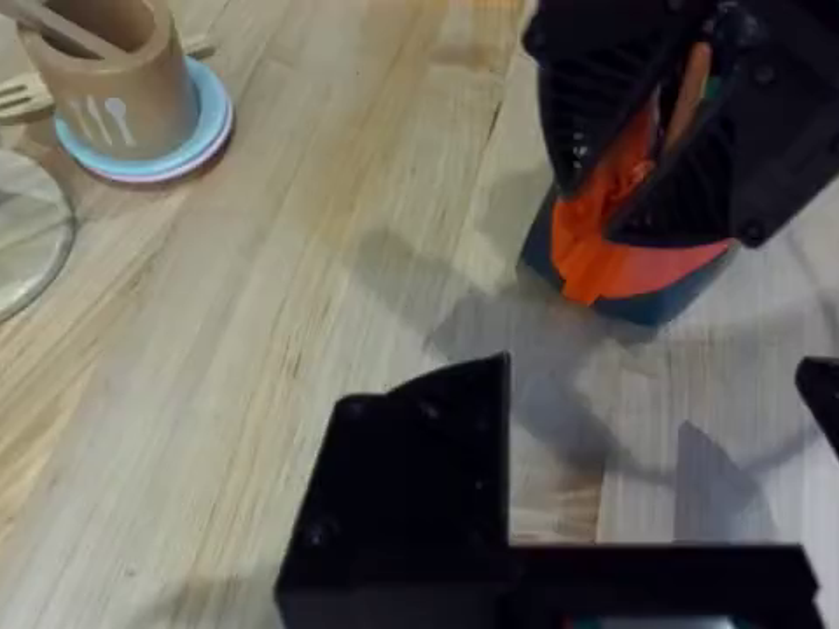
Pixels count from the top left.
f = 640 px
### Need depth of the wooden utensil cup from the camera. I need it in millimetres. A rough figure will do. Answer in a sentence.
I'd say 284 mm.

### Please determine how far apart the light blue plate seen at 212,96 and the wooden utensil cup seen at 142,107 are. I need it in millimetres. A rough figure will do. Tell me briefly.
50 mm or so.

